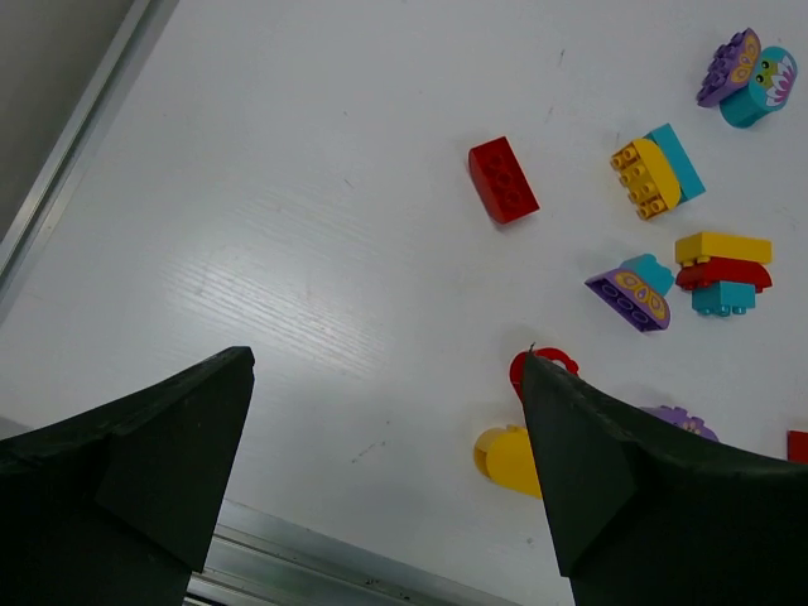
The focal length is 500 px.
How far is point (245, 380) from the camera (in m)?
0.15
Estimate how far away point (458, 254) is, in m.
0.39
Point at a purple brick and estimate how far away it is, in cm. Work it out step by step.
Location: (730, 68)
Endpoints: (712, 61), (749, 77)
Size in the image = √((749 − 712)² + (77 − 61)²) = 40 px
Actual size ≈ 3.5 cm
Depth = focal length × actual size / size in the image = 500 × 3.5 / 40 = 43.8 cm
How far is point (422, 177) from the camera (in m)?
0.39
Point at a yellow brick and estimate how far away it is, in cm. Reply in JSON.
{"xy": [705, 245], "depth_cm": 38.8}
